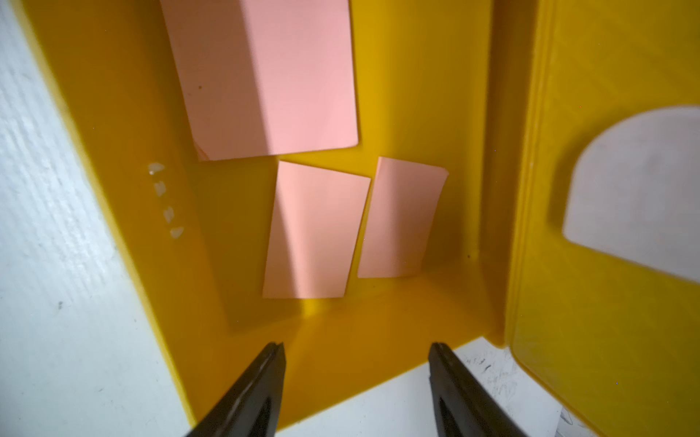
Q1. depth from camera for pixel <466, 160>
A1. 181 mm

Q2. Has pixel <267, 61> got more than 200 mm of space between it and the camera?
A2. No

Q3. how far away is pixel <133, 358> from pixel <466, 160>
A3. 234 mm

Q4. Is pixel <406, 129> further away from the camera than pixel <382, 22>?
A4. Yes

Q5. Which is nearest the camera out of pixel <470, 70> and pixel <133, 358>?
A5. Pixel <133, 358>

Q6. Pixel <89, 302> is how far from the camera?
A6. 116 mm

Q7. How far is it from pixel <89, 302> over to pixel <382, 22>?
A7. 195 mm

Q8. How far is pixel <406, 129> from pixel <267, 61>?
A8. 86 mm

